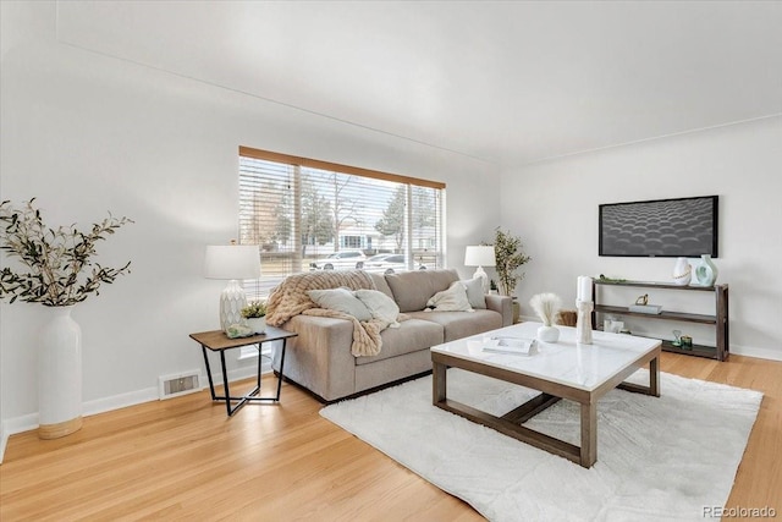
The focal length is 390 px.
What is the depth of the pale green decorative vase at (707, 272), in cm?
402.3
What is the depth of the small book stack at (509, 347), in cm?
255.3
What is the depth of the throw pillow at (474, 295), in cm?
426.2
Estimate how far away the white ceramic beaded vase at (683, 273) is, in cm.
419.1
